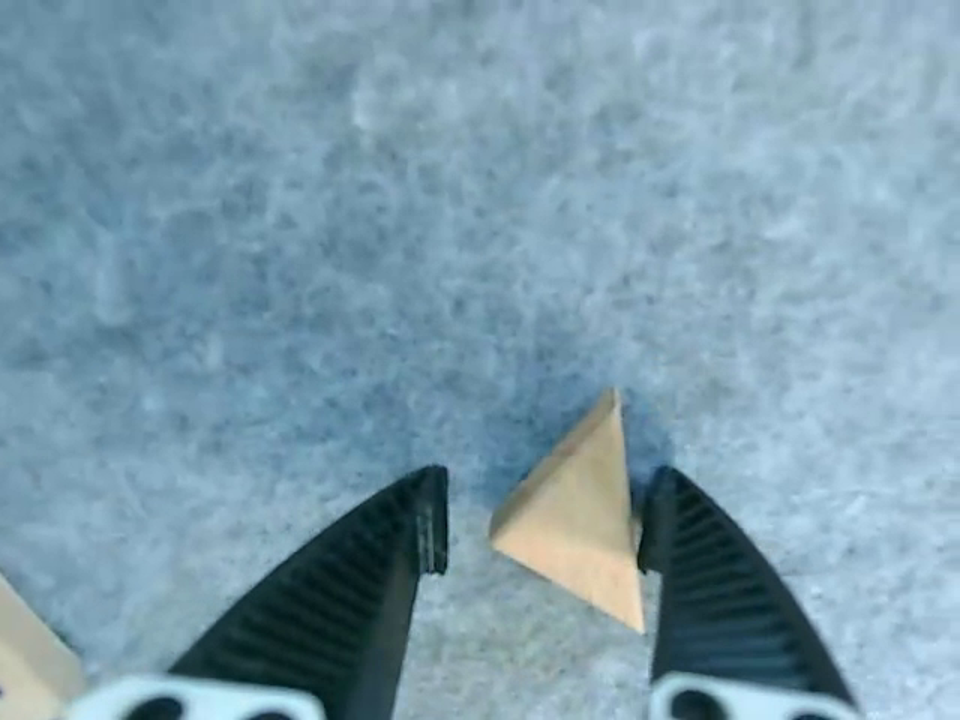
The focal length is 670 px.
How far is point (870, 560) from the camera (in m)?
0.124
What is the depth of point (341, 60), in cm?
9.2
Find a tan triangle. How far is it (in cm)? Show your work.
Pixel: (564, 525)
Edges: (491, 527), (628, 510)
Span in the image = √((628 − 491)² + (527 − 510)²) = 138 px
True span ≈ 2.4 cm
Distance = focal length × true span / span in the image = 670 × 2.4 / 138 = 11.7 cm
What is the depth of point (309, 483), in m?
0.121
